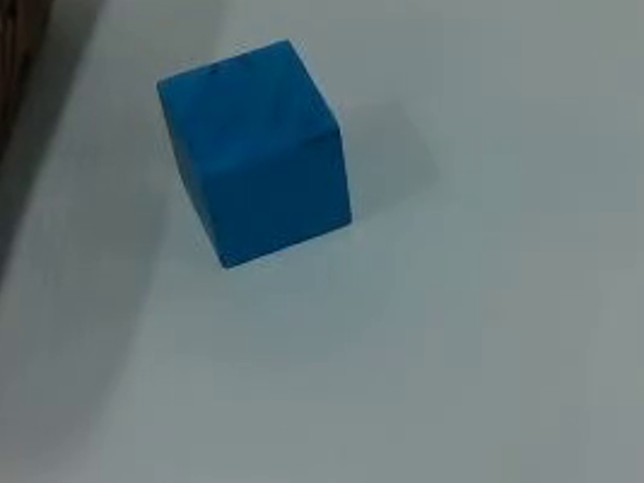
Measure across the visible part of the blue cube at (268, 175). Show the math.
True span ≈ 6.7 cm
Endpoints: (229, 58), (291, 244)
Span in pixels = √((291 - 229)² + (244 - 58)²) = 196 px
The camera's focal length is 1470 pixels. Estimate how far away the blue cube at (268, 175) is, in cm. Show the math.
Distance from the camera = focal length × true span / span in pixels = 1470 × 6.7 / 196 = 50.2 cm
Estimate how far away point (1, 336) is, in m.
0.495
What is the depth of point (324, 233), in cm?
51.7
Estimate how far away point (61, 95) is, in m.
0.572
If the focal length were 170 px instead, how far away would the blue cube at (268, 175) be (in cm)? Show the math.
Distance from the camera = focal length × true span / span in pixels = 170 × 6.7 / 196 = 5.8 cm
